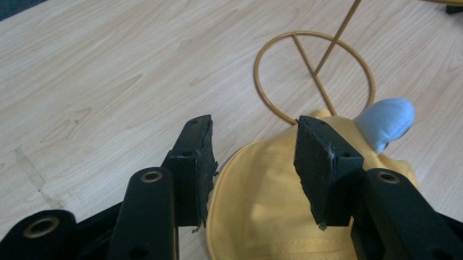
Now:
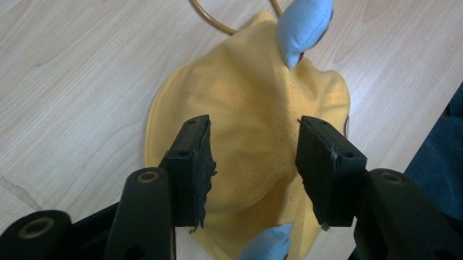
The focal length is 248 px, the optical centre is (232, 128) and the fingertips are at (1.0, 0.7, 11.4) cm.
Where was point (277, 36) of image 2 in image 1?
[359, 128]
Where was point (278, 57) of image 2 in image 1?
[364, 143]
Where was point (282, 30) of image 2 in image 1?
[369, 123]
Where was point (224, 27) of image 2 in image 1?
[286, 117]
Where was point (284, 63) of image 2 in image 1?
[372, 148]
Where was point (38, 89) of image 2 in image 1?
[123, 147]
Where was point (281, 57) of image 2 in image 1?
[368, 144]
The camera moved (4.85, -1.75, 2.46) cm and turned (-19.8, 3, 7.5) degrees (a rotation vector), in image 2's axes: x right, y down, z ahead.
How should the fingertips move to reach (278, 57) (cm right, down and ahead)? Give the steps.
Same point in image 1: (364, 143)
Lens distortion: small
With the camera's turn undone = (364, 143) rotated by (19.8, -3, -7.5) degrees = (349, 39)
Parallax in x = 349 - 278 = 71 px
Pixels from centre = 349 - 232 = 117 px
Depth = (focal length * move right - pixels from centre * move ahead) / parallax = (248 * 4.85 - 117 * 2.46) / 71 = (1202.8 - 287.82) / 71 = 914.98 / 71 = 12.9 cm
Right of the camera = (x - centre x) * depth / focal length = (278 - 232) * 12.9 / 248 = 2.4 cm
Down from the camera = (y - centre y) * depth / focal length = (57 - 128) * 12.9 / 248 = -3.7 cm
From the fingertips = (right, down, depth) - fingertips = (2.4, -3.7, 12.9) - (1.0, 0.7, 11.4) = (1.4, -4.4, 1.5) cm
Would closing now pinch that exact spot? no
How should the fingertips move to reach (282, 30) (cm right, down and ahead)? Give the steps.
Same point in image 1: (369, 123)
Lens distortion: small
With the camera's turn undone = (369, 123) rotated by (19.8, -3, -7.5) degrees = (355, 16)
Parallax in x = 355 - 282 = 73 px
Pixels from centre = 355 - 232 = 123 px
Depth = (focal length * move right - pixels from centre * move ahead) / parallax = (248 * 4.85 - 123 * 2.46) / 73 = (1202.8 - 302.58) / 73 = 900.22 / 73 = 12.3 cm
Right of the camera = (x - centre x) * depth / focal length = (282 - 232) * 12.3 / 248 = 2.5 cm
Down from the camera = (y - centre y) * depth / focal length = (30 - 128) * 12.3 / 248 = -4.9 cm
From the fingertips = (right, down, depth) - fingertips = (2.5, -4.9, 12.3) - (1.0, 0.7, 11.4) = (1.5, -5.6, 0.9) cm
Would closing now pinch that exact spot? no
